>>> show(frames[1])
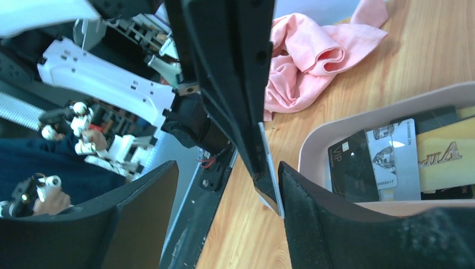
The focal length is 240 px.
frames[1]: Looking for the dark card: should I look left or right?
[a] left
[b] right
[b] right
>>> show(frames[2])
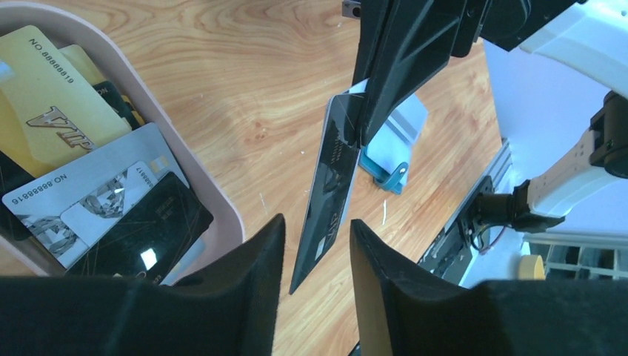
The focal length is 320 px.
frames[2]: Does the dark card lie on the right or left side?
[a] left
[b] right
[a] left
